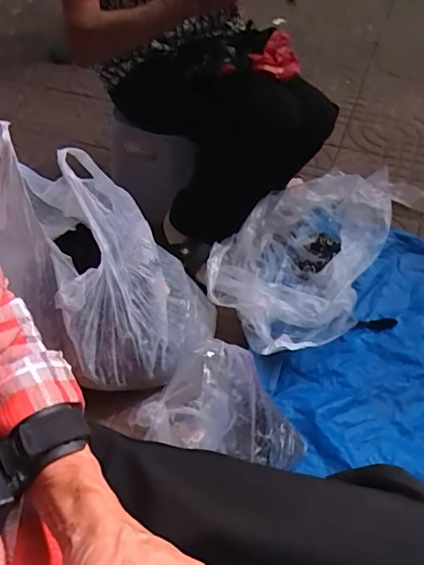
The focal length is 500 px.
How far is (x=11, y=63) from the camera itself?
1.732m

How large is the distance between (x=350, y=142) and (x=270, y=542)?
1352 mm

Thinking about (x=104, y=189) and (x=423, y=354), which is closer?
(x=104, y=189)

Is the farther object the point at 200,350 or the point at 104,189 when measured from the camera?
the point at 104,189

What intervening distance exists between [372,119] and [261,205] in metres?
0.743

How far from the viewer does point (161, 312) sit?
2.731 ft

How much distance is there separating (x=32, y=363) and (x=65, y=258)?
452 millimetres

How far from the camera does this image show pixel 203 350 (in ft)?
2.150

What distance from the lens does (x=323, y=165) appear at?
4.548 ft

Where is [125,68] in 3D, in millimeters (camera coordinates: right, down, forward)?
(-169, -418, 966)

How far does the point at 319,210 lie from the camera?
3.694ft

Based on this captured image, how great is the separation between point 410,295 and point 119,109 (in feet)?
2.433

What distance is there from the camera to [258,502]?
407 millimetres

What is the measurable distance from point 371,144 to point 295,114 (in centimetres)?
71.4

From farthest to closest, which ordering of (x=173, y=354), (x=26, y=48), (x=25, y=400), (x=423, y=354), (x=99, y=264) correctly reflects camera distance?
(x=26, y=48)
(x=423, y=354)
(x=173, y=354)
(x=99, y=264)
(x=25, y=400)

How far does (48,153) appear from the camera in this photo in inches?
58.79

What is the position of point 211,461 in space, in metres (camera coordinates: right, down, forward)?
(0.000, 0.161, 0.453)

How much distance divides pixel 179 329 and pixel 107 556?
0.613 meters

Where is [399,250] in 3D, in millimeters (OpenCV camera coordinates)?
(433, -75, 1160)

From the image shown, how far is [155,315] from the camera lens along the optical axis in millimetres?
815

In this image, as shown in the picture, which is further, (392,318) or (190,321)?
(392,318)

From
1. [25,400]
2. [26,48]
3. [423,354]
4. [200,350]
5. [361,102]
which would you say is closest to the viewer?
[25,400]

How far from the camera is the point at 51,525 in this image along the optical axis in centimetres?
30.6
